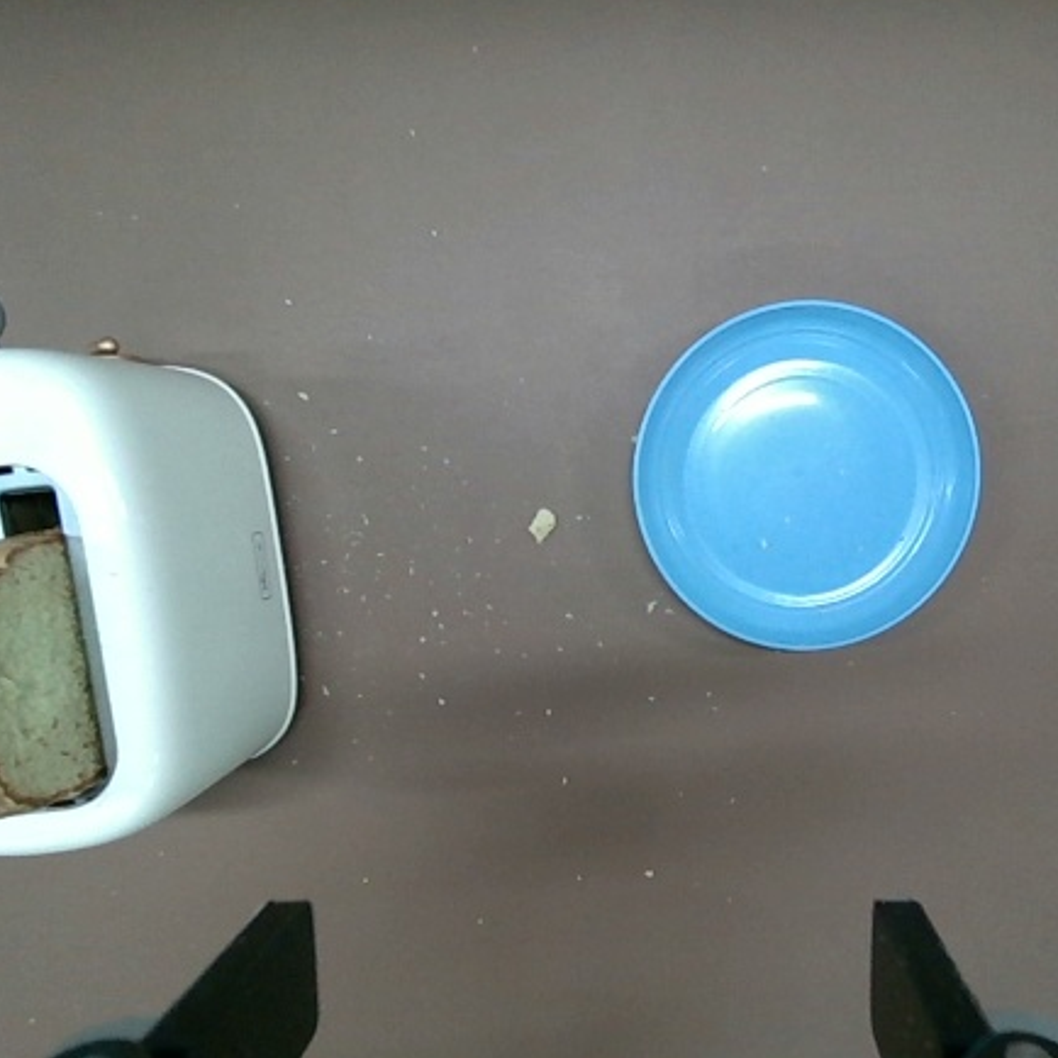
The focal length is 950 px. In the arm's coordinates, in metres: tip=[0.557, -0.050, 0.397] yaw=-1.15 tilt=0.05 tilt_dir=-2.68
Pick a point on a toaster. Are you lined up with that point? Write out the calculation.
Toaster: at (125, 454)
Where the gripper would land: (638, 577)
Offset right in the picture ≈ -0.219 m
Offset up in the picture ≈ 0.081 m
Picture right, in the arm's axes = (cos(yaw), sin(yaw)) = (cos(-1.15), sin(-1.15)) = (0.408, -0.913)
Picture up, in the arm's axes = (-sin(yaw), cos(yaw)) = (0.913, 0.408)
Move = offset right × picture right + offset up × picture up = -0.219 × (0.408, -0.913) + 0.081 × (0.913, 0.408) = (-0.015, 0.233) m
Target = tip + move = (0.557, -0.050) + (-0.015, 0.233) = (0.542, 0.183) m
Length of the move = √((-0.015)² + 0.233²) = 0.233 m
Lined up (within 0.02 m)? 0.233 ≥ 0.02, so no
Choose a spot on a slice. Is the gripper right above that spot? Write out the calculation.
Slice: at (1, 674)
Where the gripper would land: (638, 577)
Offset right in the picture ≈ -0.242 m
Offset up in the picture ≈ -0.001 m
Picture right, in the arm's axes = (cos(yaw), sin(yaw)) = (cos(-1.15), sin(-1.15)) = (0.408, -0.913)
Picture up, in the arm's axes = (-sin(yaw), cos(yaw)) = (0.913, 0.408)
Move = offset right × picture right + offset up × picture up = -0.242 × (0.408, -0.913) + (-0.001) × (0.913, 0.408) = (-0.100, 0.221) m
Target = tip + move = (0.557, -0.050) + (-0.100, 0.221) = (0.457, 0.171) m
Length of the move = √((-0.100)² + 0.221²) = 0.243 m
Lined up (within 0.02 m)? 0.243 ≥ 0.02, so no
